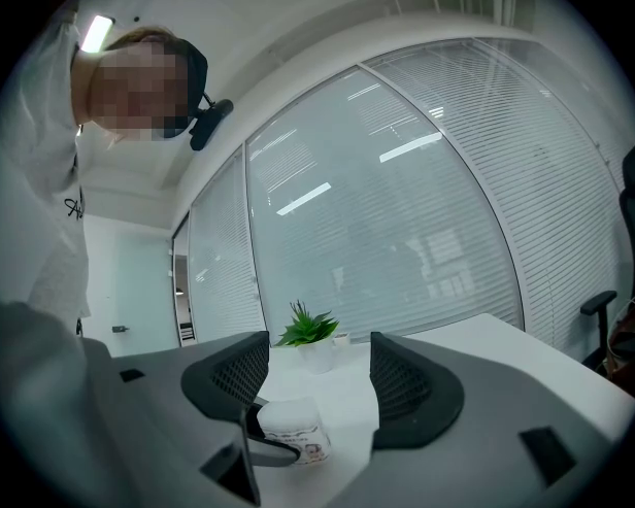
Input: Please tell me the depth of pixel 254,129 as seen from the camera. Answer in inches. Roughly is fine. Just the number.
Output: 40
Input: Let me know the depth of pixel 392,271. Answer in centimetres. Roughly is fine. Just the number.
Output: 50
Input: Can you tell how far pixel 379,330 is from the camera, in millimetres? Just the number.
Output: 494
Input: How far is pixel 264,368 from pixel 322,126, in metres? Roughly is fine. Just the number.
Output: 0.99
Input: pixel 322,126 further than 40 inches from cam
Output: No.
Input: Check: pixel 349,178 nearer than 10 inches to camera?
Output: No.
